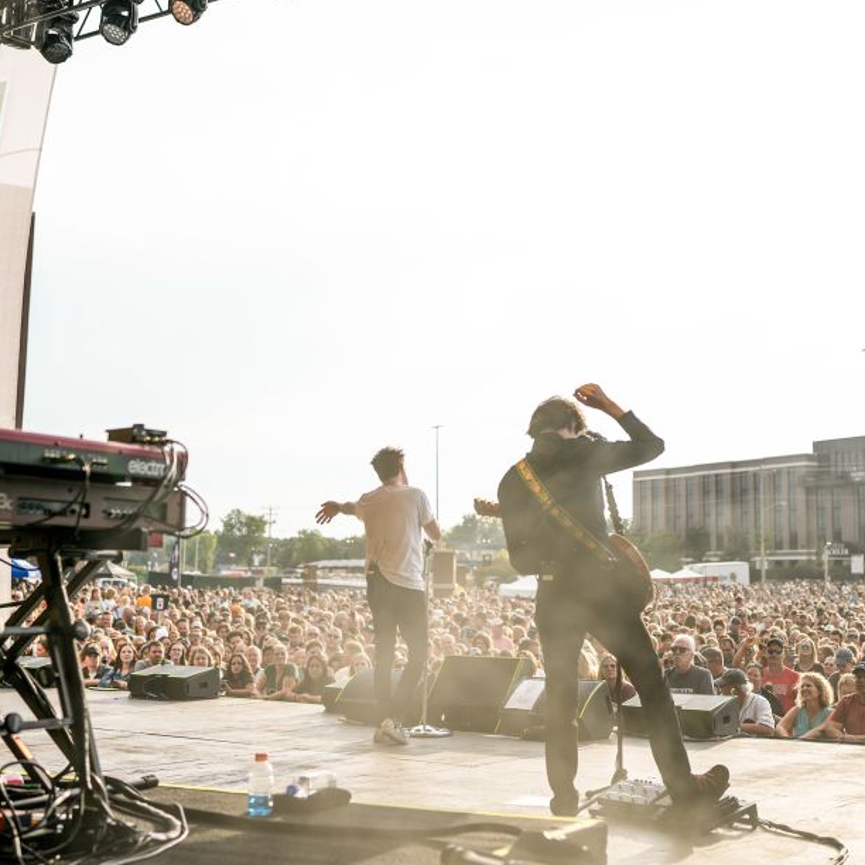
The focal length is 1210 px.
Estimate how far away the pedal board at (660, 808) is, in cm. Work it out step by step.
Endpoints: (589, 793), (763, 823)
Physical size ≈ 40.3 cm
Size in the image = √((763 − 589)² + (823 − 793)²) = 177 px
Depth = focal length × physical size / size in the image = 1210 × 40.3 / 177 = 275.5 cm
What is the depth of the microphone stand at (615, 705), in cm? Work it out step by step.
Endpoints: (614, 658), (591, 808)
Physical size ≈ 38.0 cm
Size in the image = √((614 − 591)² + (808 − 658)²) = 152 px
Depth = focal length × physical size / size in the image = 1210 × 38.0 / 152 = 302.5 cm
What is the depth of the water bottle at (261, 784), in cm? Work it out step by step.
Endpoints: (263, 752), (259, 817)
Physical size ≈ 15.8 cm
Size in the image = √((263 − 259)² + (817 − 752)²) = 65 px
Depth = focal length × physical size / size in the image = 1210 × 15.8 / 65 = 294.1 cm
